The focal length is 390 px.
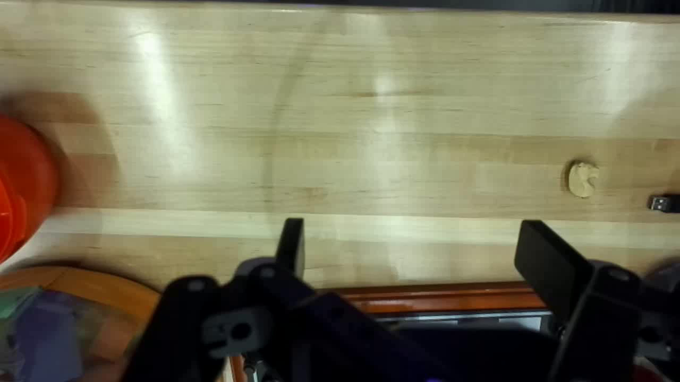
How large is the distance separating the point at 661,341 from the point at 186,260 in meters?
0.370

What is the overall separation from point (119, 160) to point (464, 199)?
321 mm

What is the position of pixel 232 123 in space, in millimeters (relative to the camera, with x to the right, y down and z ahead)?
(-95, -60, 346)

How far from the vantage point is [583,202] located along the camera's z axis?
36.8cm

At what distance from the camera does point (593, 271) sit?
0.121 metres

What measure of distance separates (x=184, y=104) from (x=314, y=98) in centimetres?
11.4

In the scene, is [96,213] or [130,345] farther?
[96,213]

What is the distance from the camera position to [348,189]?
1.195 ft

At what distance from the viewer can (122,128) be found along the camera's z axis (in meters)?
0.347

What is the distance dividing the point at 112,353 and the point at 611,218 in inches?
18.06

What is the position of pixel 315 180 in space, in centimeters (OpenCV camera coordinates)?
(-2.3, -1.0, 36.2)

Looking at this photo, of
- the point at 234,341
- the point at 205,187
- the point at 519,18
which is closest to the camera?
the point at 234,341

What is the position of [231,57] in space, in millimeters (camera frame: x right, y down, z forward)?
(-92, -113, 328)

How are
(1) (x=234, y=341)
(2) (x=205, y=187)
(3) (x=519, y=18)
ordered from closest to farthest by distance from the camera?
(1) (x=234, y=341)
(3) (x=519, y=18)
(2) (x=205, y=187)

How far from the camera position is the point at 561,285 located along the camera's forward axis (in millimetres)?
129

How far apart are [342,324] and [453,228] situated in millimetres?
310

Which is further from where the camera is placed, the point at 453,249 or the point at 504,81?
the point at 453,249

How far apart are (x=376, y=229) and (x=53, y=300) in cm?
28.8

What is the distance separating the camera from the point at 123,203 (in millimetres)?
370

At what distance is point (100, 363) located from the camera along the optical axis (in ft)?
1.005

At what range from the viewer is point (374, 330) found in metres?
0.084

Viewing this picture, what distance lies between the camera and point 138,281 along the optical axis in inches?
15.50
